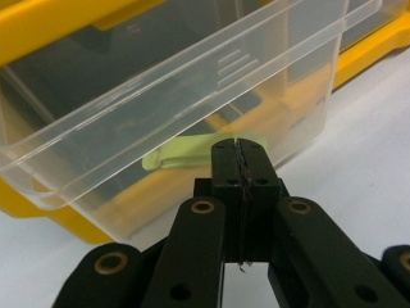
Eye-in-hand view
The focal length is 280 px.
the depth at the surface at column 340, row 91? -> About 8 in
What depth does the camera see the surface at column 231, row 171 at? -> About 3 in
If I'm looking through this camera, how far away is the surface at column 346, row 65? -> About 7 in
